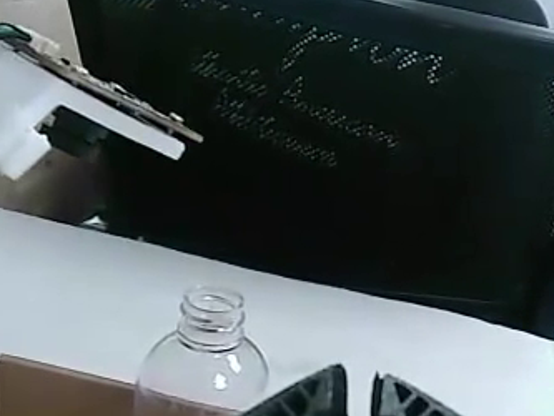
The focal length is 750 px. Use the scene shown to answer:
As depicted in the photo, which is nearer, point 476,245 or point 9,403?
point 9,403

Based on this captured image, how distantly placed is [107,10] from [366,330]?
38.3cm

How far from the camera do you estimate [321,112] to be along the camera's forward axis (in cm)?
64.5

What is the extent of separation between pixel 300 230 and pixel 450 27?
0.240m

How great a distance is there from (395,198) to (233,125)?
0.156 metres

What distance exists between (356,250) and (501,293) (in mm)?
148

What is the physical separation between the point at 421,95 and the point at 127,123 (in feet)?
1.494

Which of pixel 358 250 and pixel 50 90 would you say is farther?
pixel 358 250

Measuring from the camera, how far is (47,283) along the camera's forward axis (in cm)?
42.9

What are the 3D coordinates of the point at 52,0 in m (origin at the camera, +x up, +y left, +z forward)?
(0.413, 0.444, 1.649)

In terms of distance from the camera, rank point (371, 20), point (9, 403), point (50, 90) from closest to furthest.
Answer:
1. point (50, 90)
2. point (9, 403)
3. point (371, 20)

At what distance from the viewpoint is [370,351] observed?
1.340 feet

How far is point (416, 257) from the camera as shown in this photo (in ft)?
2.296

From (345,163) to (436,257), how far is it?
0.127m

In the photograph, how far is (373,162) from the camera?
659mm

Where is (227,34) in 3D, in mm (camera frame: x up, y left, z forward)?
(139, 38, 632)

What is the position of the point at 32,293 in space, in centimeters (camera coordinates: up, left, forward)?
(-4.6, 12.7, 41.8)

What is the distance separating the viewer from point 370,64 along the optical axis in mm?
613

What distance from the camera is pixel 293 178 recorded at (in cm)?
69.0

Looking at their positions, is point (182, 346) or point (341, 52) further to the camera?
point (341, 52)

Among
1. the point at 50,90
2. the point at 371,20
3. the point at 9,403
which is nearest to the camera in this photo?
the point at 50,90

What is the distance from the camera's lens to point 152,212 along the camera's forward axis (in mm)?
760

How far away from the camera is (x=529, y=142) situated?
2.017ft
